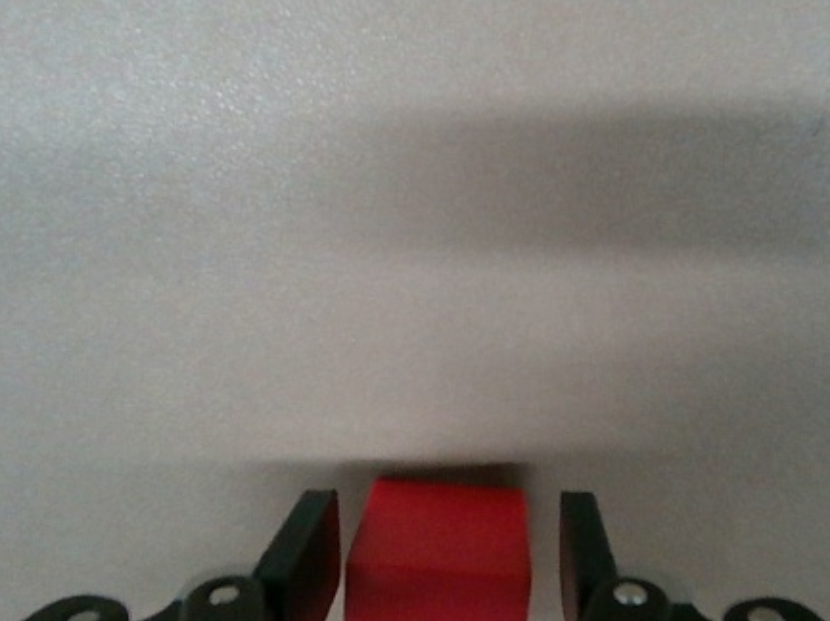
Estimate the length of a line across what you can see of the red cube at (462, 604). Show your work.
Actual size ≈ 3.4 cm
Opposite edges: (345, 596), (527, 609)
Size in pixels = √((527 − 345)² + (609 − 596)²) = 182 px
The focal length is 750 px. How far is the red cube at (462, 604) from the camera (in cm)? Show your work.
Depth = focal length × actual size ÷ size in pixels = 750 × 3.4 ÷ 182 = 14.0 cm
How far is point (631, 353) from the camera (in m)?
0.161
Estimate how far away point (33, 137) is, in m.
0.155
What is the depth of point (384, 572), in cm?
13.7
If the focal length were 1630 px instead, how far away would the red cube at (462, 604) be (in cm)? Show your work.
Depth = focal length × actual size ÷ size in pixels = 1630 × 3.4 ÷ 182 = 30.5 cm
